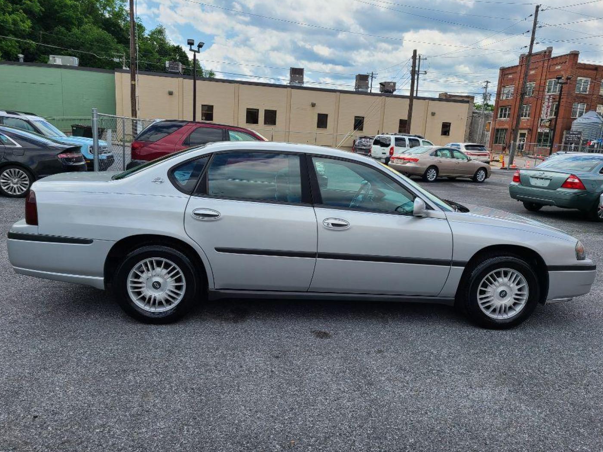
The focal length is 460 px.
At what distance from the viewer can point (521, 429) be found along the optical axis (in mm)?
2696

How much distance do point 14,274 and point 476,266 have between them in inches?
185

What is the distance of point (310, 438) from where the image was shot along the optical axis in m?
2.52

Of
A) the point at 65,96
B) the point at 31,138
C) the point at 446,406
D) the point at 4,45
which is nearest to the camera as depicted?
the point at 446,406

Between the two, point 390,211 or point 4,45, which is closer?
point 390,211

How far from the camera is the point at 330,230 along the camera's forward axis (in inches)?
149

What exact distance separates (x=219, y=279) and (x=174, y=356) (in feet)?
2.40

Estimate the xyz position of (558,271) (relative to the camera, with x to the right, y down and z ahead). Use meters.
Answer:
(2.25, 0.40, 4.06)

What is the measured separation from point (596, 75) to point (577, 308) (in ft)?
192

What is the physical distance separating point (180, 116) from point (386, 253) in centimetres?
3656

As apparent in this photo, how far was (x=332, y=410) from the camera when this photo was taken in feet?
9.14

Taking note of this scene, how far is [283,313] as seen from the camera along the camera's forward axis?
428 centimetres

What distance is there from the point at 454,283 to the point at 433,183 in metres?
15.1

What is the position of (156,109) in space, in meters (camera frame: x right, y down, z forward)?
(-11.60, -9.32, 37.13)

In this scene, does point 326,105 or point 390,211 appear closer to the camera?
point 390,211

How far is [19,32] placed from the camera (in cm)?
4915

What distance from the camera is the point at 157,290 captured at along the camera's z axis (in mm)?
3833

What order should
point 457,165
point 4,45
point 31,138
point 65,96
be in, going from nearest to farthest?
1. point 31,138
2. point 457,165
3. point 65,96
4. point 4,45

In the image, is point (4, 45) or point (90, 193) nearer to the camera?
point (90, 193)

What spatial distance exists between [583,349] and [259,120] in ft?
123

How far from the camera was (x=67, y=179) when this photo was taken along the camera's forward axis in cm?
403

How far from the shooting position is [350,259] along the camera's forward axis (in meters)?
3.81

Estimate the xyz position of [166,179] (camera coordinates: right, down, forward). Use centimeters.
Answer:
(-112, -39, 386)
